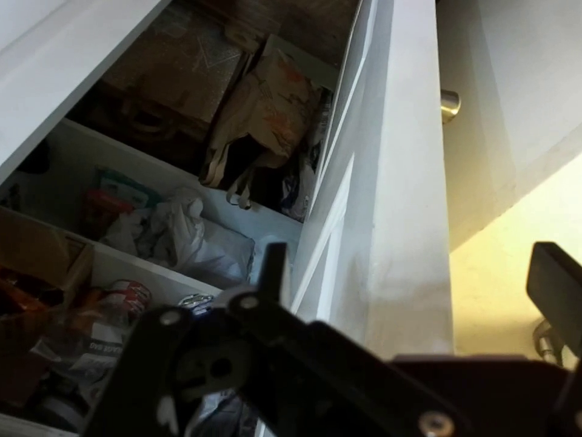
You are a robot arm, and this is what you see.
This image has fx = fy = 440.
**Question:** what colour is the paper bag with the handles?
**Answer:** brown

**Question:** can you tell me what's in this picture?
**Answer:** a tilted view of open white drawers holding bags, boxes and packaging, with dark gripper parts along the bottom edge.

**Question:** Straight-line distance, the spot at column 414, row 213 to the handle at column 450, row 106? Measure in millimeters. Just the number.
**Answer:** 217

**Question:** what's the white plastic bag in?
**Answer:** an open drawer

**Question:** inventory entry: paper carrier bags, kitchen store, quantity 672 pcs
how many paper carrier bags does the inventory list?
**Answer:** the inventory lists 672 pcs.

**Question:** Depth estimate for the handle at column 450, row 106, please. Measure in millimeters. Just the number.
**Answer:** 380

